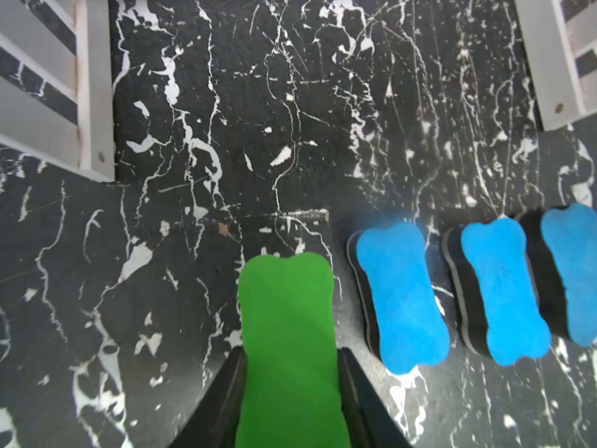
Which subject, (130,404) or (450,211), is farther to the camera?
(450,211)

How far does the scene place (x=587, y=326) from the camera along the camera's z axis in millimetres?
142

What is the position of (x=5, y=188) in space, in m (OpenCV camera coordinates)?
(-0.159, -0.018, 0.132)

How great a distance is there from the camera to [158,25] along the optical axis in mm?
148

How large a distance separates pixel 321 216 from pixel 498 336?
112 mm

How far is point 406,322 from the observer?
0.434 ft

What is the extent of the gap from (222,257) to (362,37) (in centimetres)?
15.7

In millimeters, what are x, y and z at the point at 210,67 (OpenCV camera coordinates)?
(-54, -89, 149)

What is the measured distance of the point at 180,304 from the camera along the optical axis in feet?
0.452

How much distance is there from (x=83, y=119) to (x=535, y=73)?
0.897 feet

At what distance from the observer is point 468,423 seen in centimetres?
15.0

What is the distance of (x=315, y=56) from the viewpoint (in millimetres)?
157

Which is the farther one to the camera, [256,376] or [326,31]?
[326,31]

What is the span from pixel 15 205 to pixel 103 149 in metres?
0.057

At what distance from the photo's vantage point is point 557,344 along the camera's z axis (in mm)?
160

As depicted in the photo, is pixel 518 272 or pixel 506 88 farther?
pixel 506 88

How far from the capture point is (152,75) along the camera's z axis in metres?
0.145

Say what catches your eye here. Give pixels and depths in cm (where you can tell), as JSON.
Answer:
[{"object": "blue erasers", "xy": [401, 295], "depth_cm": 13.3}, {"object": "green eraser", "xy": [287, 310]}, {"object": "table", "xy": [215, 116], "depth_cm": 14.7}]
